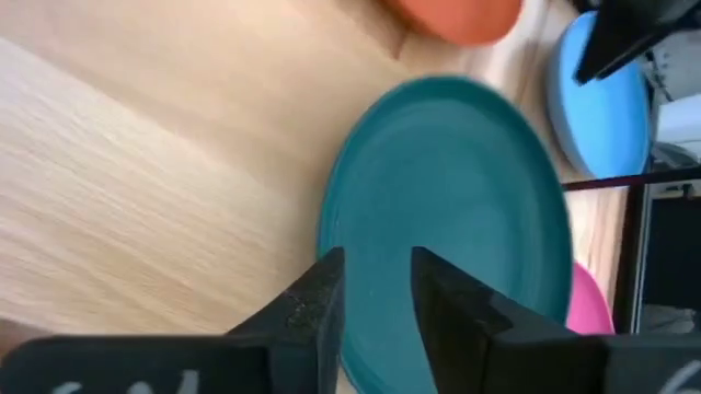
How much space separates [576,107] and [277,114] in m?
0.377

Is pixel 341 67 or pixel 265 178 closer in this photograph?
pixel 265 178

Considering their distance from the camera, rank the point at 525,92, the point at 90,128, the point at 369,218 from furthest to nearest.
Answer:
the point at 525,92, the point at 369,218, the point at 90,128

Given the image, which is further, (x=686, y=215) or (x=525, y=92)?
(x=686, y=215)

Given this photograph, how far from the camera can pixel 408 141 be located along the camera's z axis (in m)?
0.213

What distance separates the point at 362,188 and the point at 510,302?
129 mm

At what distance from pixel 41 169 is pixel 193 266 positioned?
64 mm

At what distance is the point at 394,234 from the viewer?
20.4cm

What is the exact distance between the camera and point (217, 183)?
157 mm

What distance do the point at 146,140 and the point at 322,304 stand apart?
11.7 centimetres

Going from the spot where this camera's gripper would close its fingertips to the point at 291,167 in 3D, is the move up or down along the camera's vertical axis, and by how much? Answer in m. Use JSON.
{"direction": "up", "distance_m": 0.034}

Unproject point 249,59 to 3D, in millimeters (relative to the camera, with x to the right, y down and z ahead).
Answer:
(-48, -67, 171)

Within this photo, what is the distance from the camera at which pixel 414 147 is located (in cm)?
21.6

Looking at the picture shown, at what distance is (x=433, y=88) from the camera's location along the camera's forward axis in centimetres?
21.6

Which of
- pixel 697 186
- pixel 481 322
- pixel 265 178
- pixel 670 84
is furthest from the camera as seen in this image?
pixel 697 186

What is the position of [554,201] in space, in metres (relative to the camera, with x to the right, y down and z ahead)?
(0.150, 0.002, 0.257)

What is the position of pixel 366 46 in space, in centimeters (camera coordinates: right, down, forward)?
(1.0, -9.0, 20.9)

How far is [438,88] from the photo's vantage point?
21.9cm

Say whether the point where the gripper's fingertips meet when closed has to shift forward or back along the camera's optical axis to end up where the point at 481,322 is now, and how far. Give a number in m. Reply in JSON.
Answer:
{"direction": "back", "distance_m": 0.046}

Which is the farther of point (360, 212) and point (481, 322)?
point (360, 212)

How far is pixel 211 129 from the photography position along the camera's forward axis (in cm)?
15.9

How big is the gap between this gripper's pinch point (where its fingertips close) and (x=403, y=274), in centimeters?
10.2

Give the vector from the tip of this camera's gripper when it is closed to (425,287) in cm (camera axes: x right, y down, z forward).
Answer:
(0.9, 0.4, -1.9)

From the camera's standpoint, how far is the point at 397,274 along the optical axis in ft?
0.665

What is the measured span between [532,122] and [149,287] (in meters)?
0.371

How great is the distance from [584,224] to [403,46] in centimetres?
30.6

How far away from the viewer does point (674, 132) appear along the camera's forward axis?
47.8cm
